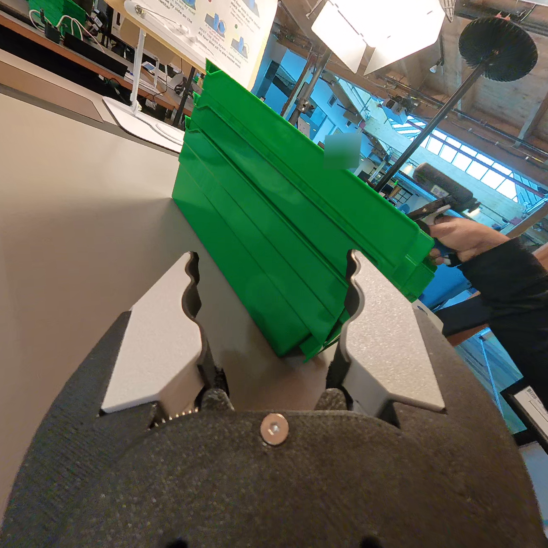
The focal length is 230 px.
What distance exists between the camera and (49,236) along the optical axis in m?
0.18

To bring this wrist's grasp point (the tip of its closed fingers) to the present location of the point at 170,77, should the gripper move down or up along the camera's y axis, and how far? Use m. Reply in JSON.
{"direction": "up", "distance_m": 1.394}

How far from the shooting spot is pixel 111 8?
4.822 feet

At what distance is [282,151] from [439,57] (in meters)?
6.22

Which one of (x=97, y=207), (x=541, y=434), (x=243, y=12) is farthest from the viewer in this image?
(x=541, y=434)

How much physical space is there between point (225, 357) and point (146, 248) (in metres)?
0.13

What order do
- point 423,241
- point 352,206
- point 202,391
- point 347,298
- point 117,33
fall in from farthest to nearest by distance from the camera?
point 117,33 → point 423,241 → point 352,206 → point 347,298 → point 202,391

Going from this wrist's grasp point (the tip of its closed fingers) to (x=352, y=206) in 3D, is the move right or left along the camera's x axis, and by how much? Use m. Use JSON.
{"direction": "right", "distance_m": 0.054}

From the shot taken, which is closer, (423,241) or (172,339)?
(172,339)

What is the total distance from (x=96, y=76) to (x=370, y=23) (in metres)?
1.42

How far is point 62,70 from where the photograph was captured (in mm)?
1154

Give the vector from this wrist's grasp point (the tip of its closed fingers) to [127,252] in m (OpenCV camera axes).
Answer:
(-0.132, -0.003, 0.054)

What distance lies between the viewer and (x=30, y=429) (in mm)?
103

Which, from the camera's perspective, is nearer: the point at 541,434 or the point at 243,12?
the point at 243,12

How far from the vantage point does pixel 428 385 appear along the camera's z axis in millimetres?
63

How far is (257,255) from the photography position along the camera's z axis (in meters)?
0.22

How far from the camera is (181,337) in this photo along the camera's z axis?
0.08 m

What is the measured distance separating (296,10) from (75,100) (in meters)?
6.62

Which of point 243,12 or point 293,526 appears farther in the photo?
point 243,12

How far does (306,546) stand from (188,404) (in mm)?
45

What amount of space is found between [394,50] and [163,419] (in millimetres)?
894

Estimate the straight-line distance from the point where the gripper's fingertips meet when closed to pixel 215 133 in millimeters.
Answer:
171

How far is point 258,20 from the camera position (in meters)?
0.51

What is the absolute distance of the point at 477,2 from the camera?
271.4cm

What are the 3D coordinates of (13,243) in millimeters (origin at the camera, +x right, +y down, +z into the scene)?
(-179, -21, 158)

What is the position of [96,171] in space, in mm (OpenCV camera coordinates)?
(-209, -121, 271)

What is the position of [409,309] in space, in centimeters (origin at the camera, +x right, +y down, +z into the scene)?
(5.1, 1.3, 8.7)
